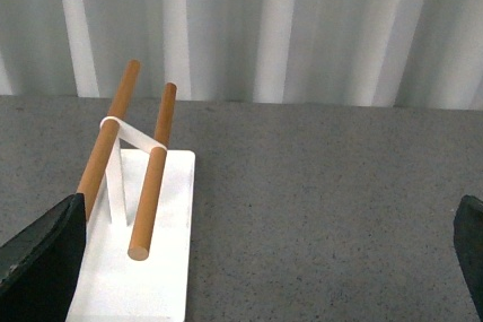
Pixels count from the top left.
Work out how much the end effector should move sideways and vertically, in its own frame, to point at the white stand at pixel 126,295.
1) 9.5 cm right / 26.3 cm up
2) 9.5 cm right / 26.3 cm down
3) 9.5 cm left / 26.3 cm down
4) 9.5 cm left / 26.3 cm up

3

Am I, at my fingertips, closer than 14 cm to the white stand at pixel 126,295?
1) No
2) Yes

1

